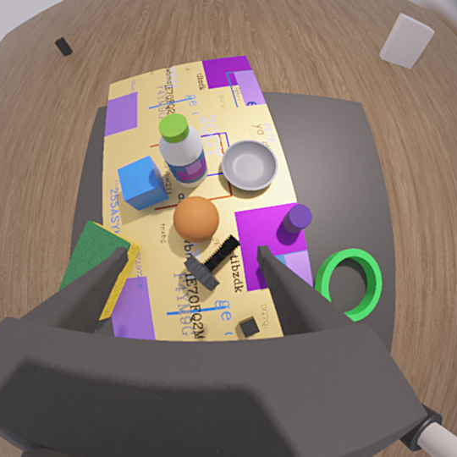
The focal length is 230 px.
Q: Left or right of the claw is the block near 142,184?
A: It's left for the block near 142,184.
Q: You're looking through the wrist camera. How would you move to aim straight at the bowl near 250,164?
A: Move 2.8 in to the right and 1.6 in up.
Q: You're trying to reach point 272,211. Move left or right?
A: From what I can see, right.
